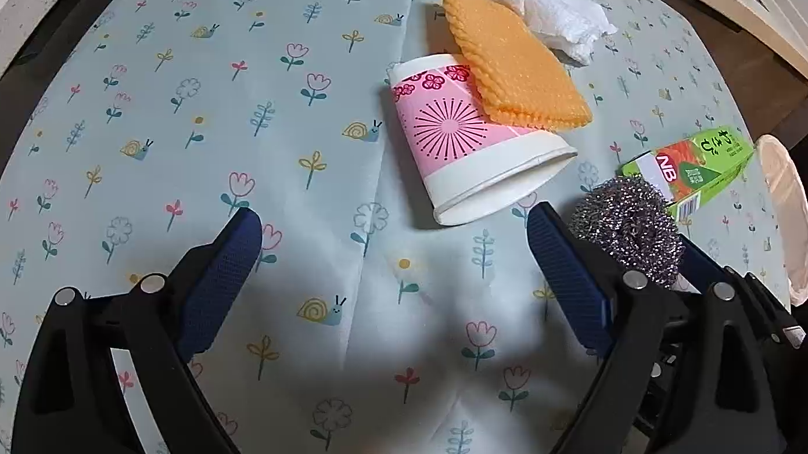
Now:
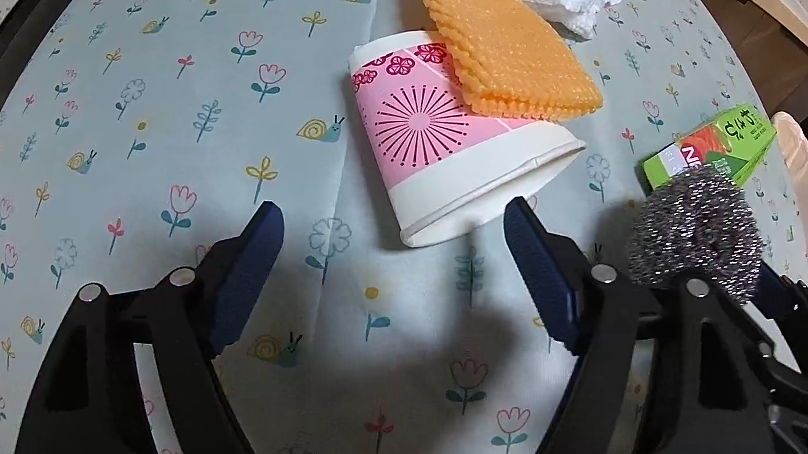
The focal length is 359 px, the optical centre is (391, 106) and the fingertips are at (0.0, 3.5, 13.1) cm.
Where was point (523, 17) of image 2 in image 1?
[530, 46]
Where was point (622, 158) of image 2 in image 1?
[609, 167]
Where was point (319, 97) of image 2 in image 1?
[361, 104]
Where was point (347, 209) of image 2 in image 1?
[385, 195]
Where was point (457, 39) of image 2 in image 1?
[479, 63]
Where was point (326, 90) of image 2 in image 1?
[367, 99]
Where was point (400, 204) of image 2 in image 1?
[433, 189]
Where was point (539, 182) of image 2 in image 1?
[541, 178]
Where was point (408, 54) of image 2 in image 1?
[439, 73]
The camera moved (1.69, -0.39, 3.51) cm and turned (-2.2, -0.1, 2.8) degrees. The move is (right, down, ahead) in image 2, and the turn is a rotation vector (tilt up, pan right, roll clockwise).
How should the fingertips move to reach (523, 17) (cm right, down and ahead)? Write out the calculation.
Match in image 1: (530, 46)
Lens distortion: small
With the camera's turn undone = (530, 46) rotated by (2.2, 0.1, -2.8) degrees = (528, 25)
Parallax in y = 25 - 17 = 8 px, too small to triangulate
Depth ≈ 17.2 cm
Right of the camera ≈ 6.8 cm
Down from the camera ≈ -4.6 cm
From the fingertips = (right, down, depth) - fingertips = (6.8, -4.6, 17.2) - (0.0, 3.5, 13.1) = (6.8, -8.1, 4.1) cm
Between the fingers? no
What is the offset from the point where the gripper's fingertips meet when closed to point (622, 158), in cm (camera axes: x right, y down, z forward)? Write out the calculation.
Match in image 1: (609, 167)
Lens distortion: significant, but it mostly cancels in the depth
With the camera's turn undone = (609, 167) rotated by (2.2, 0.1, -2.8) degrees = (611, 142)
Parallax in y = 142 - 158 = -16 px
Pixels from centre = 142 - 106 = 36 px
Depth = (focal length × move down - pixels from centre × move ahead) / parallax = (359 × (-0.39) - 36 × 3.51) / (-16) = (-140.01 - 126.36) / (-16) = -266.37 / (-16) = 16.6 cm
Right of the camera ≈ 12.7 cm
Down from the camera ≈ 2.9 cm
From the fingertips = (right, down, depth) - fingertips = (12.7, 2.9, 16.6) - (0.0, 3.5, 13.1) = (12.7, -0.6, 3.5) cm
Between the fingers? no
